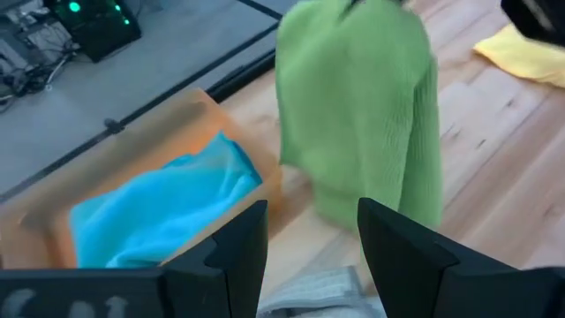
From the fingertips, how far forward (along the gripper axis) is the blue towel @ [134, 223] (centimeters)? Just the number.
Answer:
17.4
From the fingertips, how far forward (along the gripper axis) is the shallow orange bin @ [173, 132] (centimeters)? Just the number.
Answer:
29.2
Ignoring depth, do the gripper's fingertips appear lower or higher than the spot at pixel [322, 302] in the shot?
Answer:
higher
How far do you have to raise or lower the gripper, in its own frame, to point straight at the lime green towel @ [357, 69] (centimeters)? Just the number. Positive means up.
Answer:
4.9
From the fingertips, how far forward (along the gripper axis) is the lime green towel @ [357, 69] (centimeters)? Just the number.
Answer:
8.7
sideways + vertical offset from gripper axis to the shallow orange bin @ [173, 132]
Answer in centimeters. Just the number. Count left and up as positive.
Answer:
(16.7, -4.2)
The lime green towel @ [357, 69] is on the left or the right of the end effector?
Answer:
right
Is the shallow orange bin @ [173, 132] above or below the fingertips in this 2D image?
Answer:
above
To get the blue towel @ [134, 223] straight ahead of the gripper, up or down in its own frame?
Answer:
down
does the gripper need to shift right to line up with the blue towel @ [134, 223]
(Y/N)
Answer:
N
